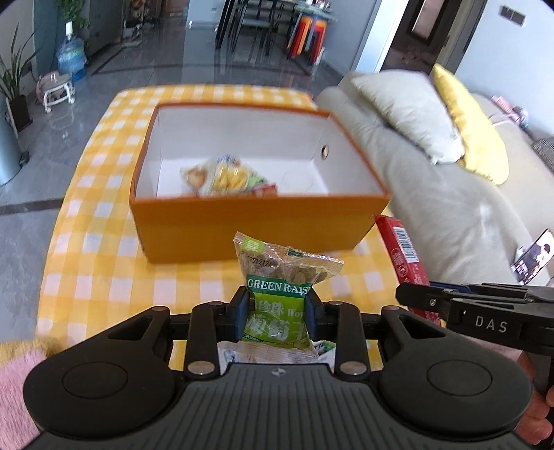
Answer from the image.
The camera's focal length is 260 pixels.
What's the range from the camera to the spot at pixel 269,70 (centimeters)? Digits only. Answer: 208.2
Tell me the distance between the camera and the spot at pixel 289,216. [centimeters] Digits only. Answer: 27.6
Please report the distance between the lens and the spot at pixel 166,213. [centimeters] Digits only. Answer: 22.9
distance from camera to the spot at pixel 369,262 (centimeters)? Digits only. Answer: 37.0
